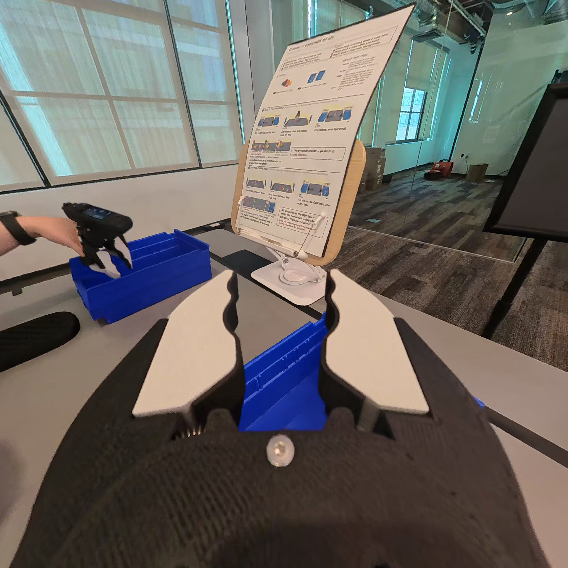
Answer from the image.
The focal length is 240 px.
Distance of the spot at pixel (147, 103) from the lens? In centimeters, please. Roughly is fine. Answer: Around 250 cm.
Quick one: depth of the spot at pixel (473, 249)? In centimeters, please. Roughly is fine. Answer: I'd estimate 240 cm.
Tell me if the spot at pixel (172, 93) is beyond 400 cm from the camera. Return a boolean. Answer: False
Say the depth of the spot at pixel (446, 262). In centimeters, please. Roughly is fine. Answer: The spot at pixel (446, 262) sits about 220 cm away.
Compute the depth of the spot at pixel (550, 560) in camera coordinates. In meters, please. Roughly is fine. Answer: 0.22 m.
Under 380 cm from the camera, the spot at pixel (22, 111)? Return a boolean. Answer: True
